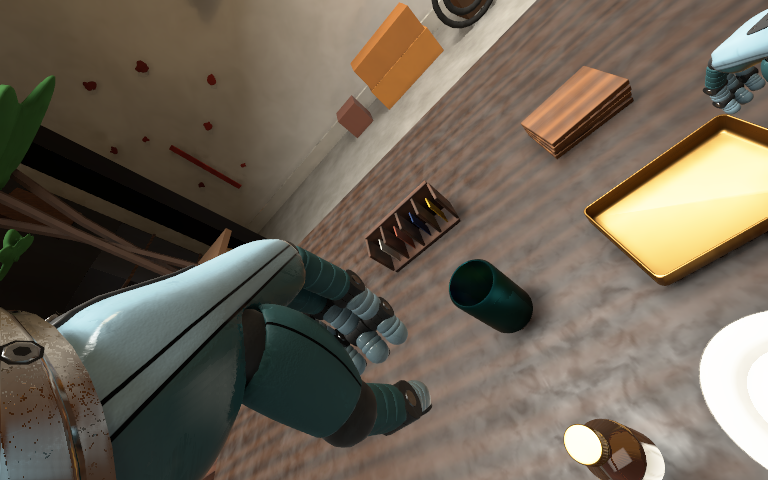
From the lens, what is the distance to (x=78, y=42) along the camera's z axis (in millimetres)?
3091

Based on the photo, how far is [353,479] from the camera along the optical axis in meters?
0.65

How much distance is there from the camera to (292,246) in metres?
0.12

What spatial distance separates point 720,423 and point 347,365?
477 millimetres

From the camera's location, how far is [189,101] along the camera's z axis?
141.45 inches

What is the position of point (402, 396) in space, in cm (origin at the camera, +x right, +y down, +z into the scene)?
(0.7, 5.5, 11.1)

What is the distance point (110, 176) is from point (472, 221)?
2724 mm

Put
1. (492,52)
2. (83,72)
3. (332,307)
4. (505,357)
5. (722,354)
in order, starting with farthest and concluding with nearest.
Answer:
1. (83,72)
2. (492,52)
3. (505,357)
4. (722,354)
5. (332,307)

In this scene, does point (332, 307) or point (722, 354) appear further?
point (722, 354)

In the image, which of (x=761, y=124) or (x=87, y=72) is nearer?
(x=761, y=124)

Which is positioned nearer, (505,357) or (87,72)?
(505,357)

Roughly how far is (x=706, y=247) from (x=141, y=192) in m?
3.04

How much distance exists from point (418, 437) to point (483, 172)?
0.61 metres

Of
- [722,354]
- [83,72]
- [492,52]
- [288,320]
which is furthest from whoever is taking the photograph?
[83,72]

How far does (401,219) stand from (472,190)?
7.63 inches

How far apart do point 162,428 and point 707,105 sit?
0.76 m

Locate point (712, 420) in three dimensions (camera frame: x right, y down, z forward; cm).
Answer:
(36.9, 20.3, 35.3)

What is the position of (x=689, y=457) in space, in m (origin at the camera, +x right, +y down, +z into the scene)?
(0.342, 0.244, 0.353)

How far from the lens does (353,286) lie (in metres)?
0.14

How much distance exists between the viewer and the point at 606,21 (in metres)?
0.74

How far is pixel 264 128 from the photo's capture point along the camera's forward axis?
3.93 metres

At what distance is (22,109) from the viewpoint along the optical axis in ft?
5.20

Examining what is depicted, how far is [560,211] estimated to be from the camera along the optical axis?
60.0 cm
